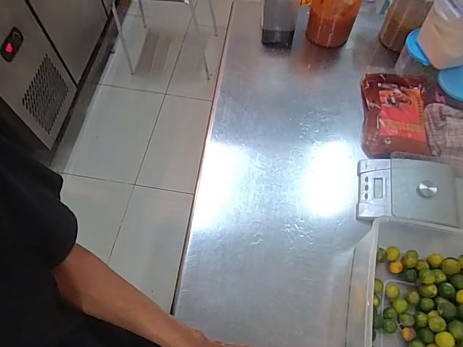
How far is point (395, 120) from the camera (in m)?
0.722
